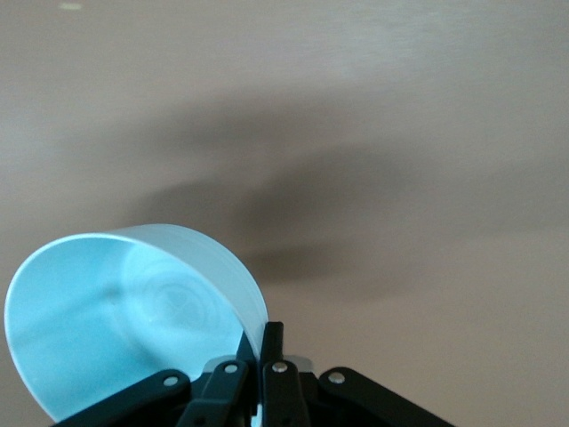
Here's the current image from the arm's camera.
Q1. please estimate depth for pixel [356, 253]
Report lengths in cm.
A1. 25.1

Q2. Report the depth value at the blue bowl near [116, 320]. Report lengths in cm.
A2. 17.5

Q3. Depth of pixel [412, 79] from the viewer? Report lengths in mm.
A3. 210

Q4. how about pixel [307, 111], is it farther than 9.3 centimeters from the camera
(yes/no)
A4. Yes

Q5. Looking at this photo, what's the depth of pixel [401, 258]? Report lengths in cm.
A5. 25.0

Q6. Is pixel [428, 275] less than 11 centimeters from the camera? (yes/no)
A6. No

